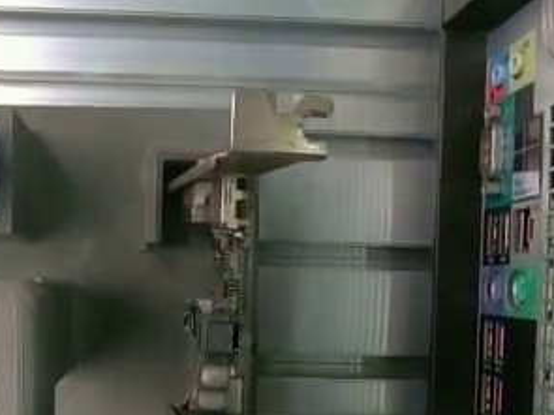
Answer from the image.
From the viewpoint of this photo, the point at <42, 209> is 0.249 meters away.
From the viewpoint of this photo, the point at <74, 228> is 0.252 meters away.
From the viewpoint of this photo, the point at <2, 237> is 0.240 meters away.
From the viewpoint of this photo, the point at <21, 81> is 0.262 meters away.
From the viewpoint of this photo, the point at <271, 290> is 0.267 meters away.
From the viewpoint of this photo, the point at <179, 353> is 0.253 meters away.
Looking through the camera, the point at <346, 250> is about 0.273 meters away.
